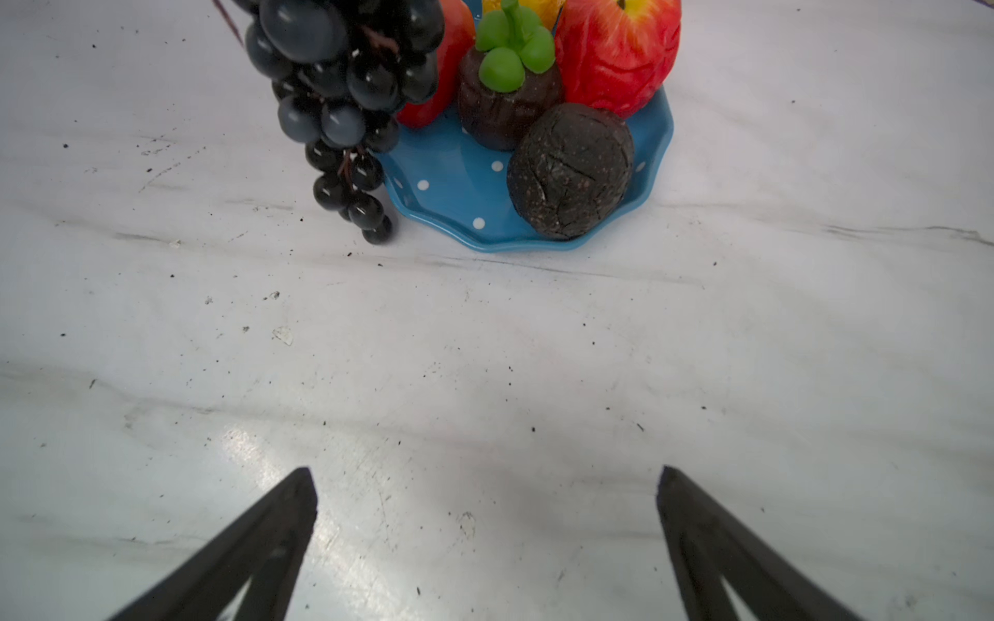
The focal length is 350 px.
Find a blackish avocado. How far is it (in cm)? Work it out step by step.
Position in the image: (569, 171)
Opposite edges: (523, 138), (620, 202)
Apparent size = sqrt((620 - 523)^2 + (202 - 138)^2) = 116 px
Physical size ≈ 5.6 cm
Depth = focal length * physical size / apparent size = 350 * 5.6 / 116 = 16.9 cm
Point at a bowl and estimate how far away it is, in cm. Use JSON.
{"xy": [456, 183], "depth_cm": 21.8}
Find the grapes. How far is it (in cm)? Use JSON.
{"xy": [344, 80], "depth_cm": 13.2}
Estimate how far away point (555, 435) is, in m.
0.18
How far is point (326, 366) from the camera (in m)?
0.19
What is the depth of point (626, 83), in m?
0.18
